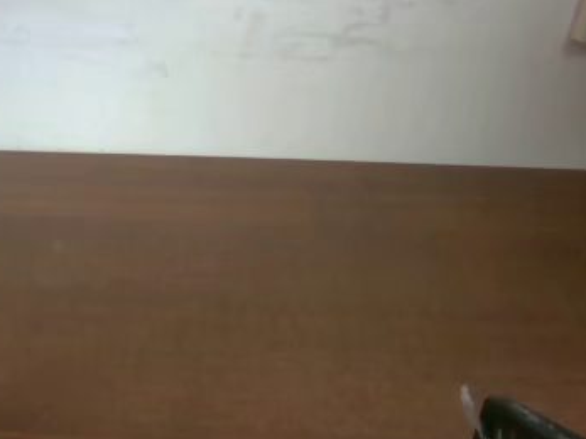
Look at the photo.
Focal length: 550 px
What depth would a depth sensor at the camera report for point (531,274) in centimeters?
46.6 centimeters
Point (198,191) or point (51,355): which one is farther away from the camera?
point (198,191)
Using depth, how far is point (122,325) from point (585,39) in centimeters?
53.1 centimeters
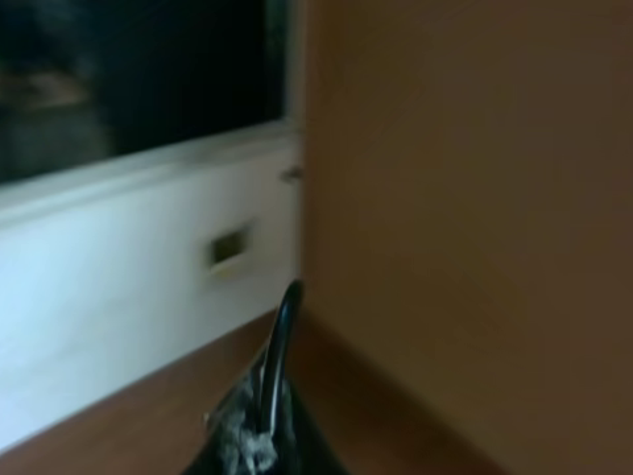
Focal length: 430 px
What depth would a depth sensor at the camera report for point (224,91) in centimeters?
67.0 centimeters
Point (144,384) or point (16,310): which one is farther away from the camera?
point (144,384)
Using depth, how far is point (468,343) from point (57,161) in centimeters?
62.1 centimeters
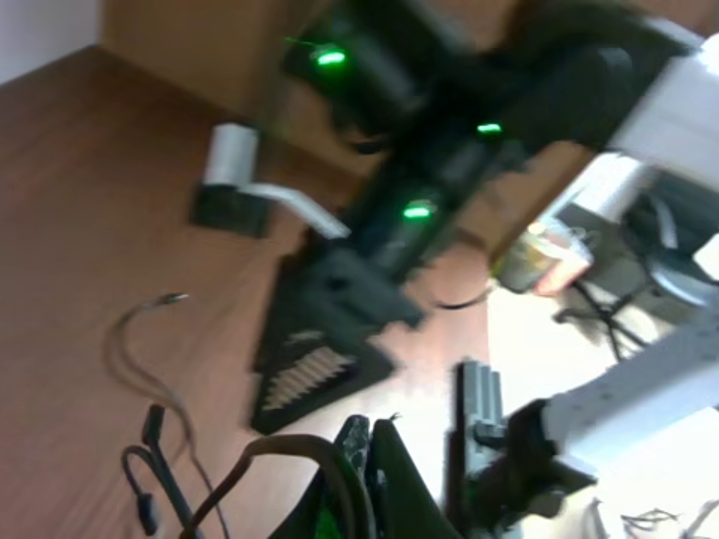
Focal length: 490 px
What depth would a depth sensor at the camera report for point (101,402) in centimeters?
46.1 centimeters
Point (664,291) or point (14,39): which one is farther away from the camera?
point (664,291)
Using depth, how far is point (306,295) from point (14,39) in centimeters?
71.8 centimeters
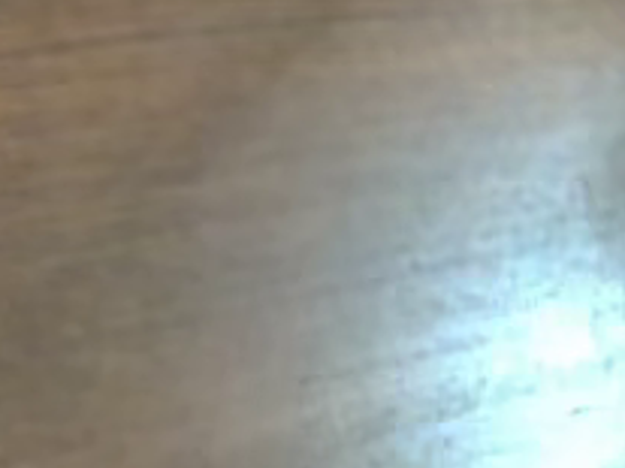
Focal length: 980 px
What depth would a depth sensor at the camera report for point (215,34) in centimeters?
22.8 centimeters
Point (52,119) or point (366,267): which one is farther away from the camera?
point (366,267)
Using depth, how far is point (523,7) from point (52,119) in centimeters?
12.0 centimeters
